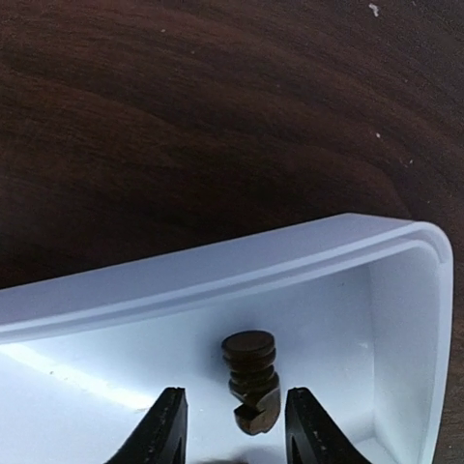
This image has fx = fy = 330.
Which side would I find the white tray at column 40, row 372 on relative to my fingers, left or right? left
